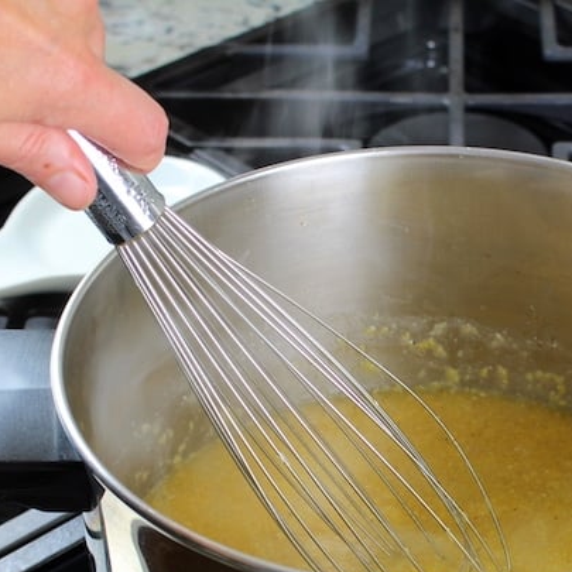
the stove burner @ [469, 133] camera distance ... 873 millimeters
